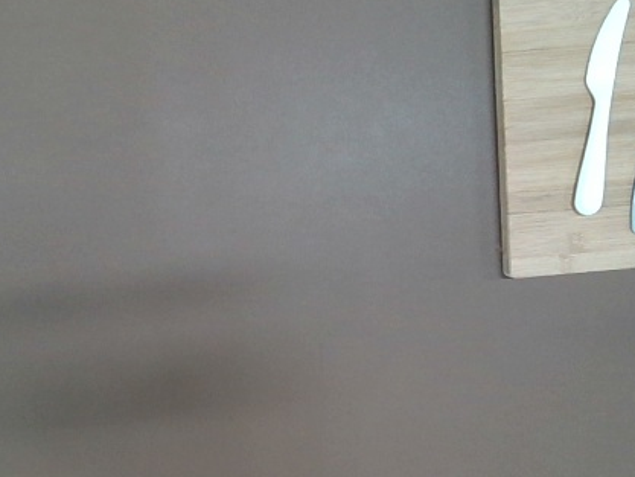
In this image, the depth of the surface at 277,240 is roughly 0.509 m.
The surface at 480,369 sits 0.531 m from the camera.
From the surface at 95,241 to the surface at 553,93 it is 0.402 m.
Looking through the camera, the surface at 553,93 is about 0.506 m away.
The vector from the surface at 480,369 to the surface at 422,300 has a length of 0.083 m.
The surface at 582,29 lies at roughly 0.504 m from the camera.
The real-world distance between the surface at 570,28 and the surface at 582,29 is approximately 0.010 m.
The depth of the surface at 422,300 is 0.523 m.
